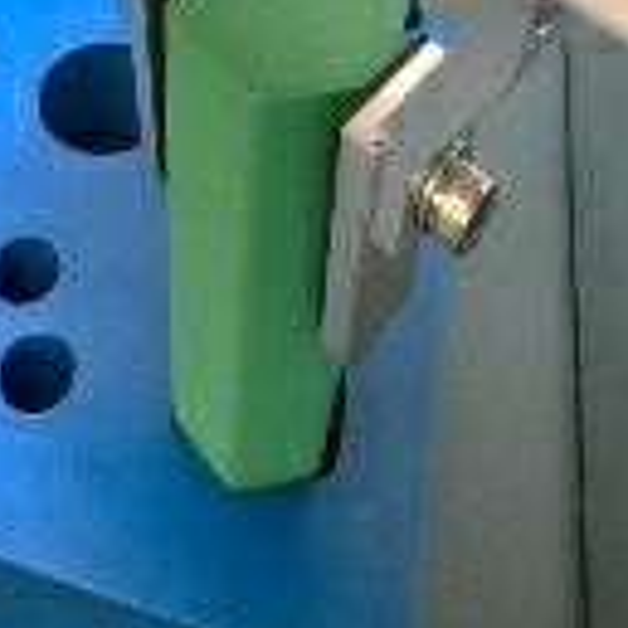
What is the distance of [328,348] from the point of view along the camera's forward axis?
0.471ft

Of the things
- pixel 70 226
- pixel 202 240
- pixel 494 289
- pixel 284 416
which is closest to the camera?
pixel 202 240

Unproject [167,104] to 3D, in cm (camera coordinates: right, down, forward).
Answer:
(-2.6, -2.7, 13.2)

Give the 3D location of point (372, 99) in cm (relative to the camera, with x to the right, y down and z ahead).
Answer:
(0.9, -2.5, 12.0)

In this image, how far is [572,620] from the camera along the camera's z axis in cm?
22.5

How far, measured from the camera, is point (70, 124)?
0.26 m

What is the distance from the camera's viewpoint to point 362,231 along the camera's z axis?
0.410 ft

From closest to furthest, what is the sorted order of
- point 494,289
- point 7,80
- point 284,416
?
1. point 284,416
2. point 7,80
3. point 494,289

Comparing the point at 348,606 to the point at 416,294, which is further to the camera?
the point at 416,294

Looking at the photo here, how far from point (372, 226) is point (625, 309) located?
6.72 inches

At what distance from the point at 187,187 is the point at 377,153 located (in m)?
0.04

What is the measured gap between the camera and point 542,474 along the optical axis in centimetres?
24.9

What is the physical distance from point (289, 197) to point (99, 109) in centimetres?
15.7

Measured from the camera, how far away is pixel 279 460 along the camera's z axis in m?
0.17

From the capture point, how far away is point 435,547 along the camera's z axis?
0.23 metres

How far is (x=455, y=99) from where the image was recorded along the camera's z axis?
105 millimetres

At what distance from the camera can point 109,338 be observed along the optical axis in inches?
7.47

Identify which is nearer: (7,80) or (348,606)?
(348,606)

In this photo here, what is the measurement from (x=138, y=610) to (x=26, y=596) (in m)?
0.03

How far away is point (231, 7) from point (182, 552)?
0.09 metres

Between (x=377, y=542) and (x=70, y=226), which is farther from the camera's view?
(x=70, y=226)

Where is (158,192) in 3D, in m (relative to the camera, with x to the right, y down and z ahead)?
(-0.045, -0.026, 0.218)

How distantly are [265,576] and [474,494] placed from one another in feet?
0.32
